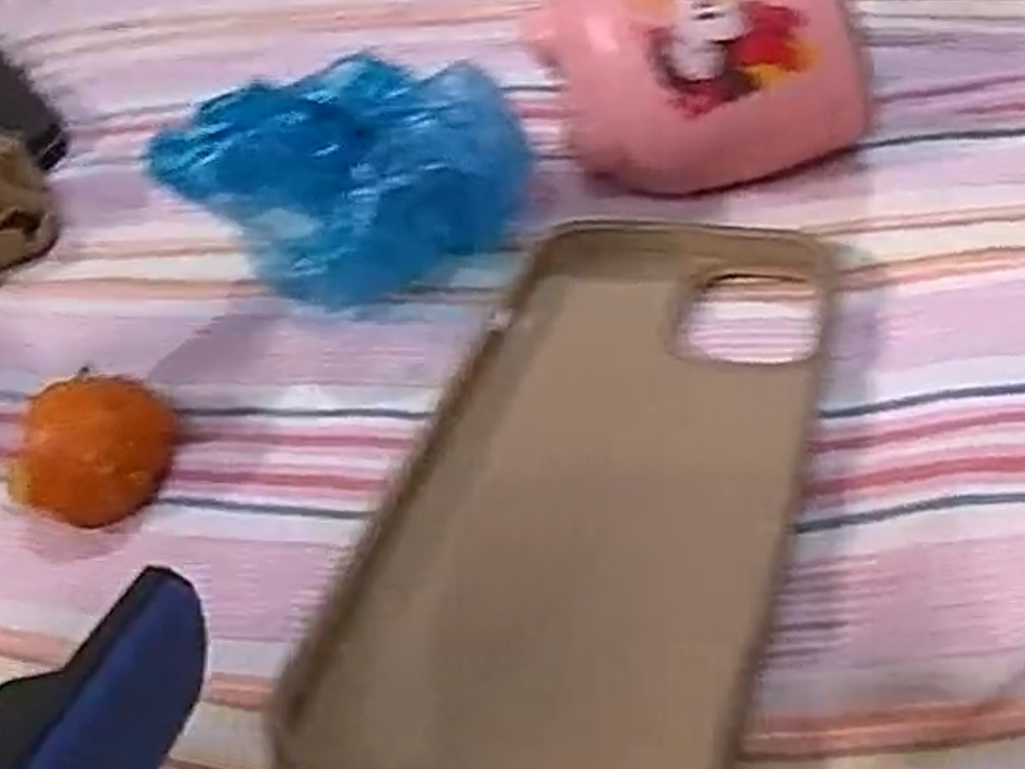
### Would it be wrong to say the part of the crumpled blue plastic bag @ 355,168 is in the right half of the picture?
Yes

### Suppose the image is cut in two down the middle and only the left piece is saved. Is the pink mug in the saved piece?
No

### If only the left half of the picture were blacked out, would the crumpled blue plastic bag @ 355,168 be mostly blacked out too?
Yes

